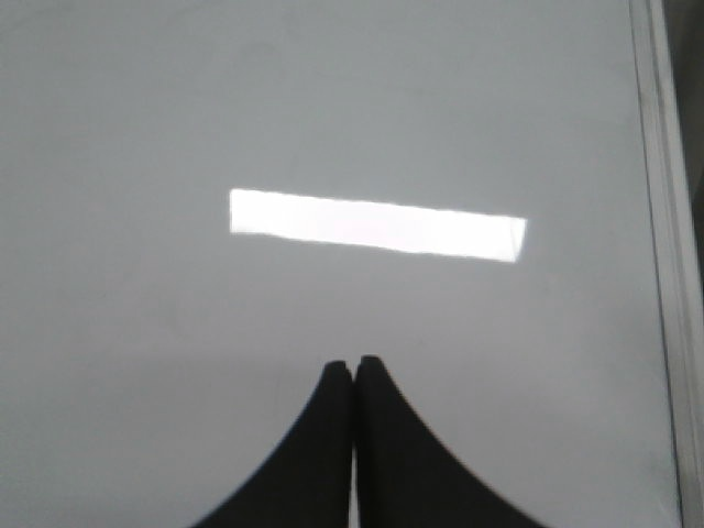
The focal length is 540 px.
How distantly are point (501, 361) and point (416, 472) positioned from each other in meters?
0.240

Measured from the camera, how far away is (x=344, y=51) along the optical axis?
0.350 m

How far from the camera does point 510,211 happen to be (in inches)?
12.98

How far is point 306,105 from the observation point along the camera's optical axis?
1.099 feet

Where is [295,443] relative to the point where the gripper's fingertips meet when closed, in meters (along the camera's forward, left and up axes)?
(-0.037, 0.010, 0.003)

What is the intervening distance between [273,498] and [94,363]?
24.0 centimetres

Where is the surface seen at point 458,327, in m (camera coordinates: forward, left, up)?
(0.304, -0.058, -0.042)

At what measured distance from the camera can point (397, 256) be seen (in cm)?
31.2

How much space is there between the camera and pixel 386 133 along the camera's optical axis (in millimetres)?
336

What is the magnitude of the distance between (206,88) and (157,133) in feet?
0.135

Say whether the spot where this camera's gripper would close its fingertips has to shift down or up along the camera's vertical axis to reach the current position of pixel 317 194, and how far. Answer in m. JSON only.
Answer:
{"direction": "up", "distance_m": 0.066}

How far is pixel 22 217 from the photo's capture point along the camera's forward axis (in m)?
0.292

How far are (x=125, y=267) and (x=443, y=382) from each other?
0.597 ft

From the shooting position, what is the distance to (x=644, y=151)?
0.355 meters

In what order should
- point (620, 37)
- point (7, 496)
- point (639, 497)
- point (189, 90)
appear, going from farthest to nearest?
1. point (620, 37)
2. point (189, 90)
3. point (639, 497)
4. point (7, 496)

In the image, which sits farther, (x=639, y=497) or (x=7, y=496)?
(x=639, y=497)

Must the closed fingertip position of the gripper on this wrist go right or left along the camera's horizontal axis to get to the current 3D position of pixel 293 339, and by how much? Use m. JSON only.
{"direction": "left", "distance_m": 0.035}

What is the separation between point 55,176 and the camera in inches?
11.88

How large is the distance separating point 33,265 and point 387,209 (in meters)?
0.194

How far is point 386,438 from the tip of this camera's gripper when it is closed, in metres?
0.036

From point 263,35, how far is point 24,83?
5.63 inches

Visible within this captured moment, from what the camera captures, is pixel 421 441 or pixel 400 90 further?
pixel 400 90

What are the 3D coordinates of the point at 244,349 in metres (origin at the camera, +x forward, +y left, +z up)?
(0.285, 0.059, -0.051)

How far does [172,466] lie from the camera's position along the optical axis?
258 mm

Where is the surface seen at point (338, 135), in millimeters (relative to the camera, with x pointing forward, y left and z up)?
(331, 11, 72)

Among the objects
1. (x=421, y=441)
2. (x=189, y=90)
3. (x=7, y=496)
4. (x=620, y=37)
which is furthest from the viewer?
(x=620, y=37)
